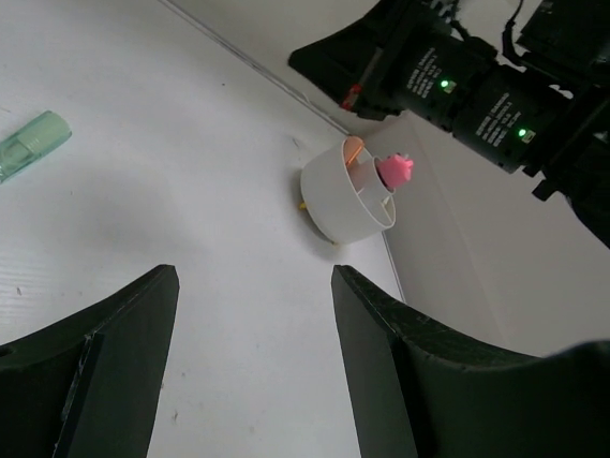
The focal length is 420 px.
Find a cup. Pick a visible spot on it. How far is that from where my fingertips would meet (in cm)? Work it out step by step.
Where the fingertips would meet: pixel (253, 273), depth ~ 14.9 cm
Cup: pixel (347, 194), depth ~ 57.4 cm
Ahead = object depth - fingertip depth = 57.4 - 14.9 = 42.5 cm
Right of the fingertips ~ 11.2 cm
Down from the fingertips ~ -6.1 cm
Total distance = sqrt(ahead**2 + right**2 + down**2) = sqrt(42.5**2 + 11.2**2 + (-6.1)**2) = 44.4 cm
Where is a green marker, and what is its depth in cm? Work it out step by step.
Location: (23, 148)
Edge pixels: (11, 135), (31, 163)
Apparent span = sqrt((31 - 11)**2 + (163 - 135)**2) = 34 px
True span ~ 2.5 cm
Depth = focal length * true span / apparent span = 420 * 2.5 / 34 = 30.9 cm
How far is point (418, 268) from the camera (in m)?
0.87
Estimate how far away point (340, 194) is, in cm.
58.0
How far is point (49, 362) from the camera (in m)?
0.07
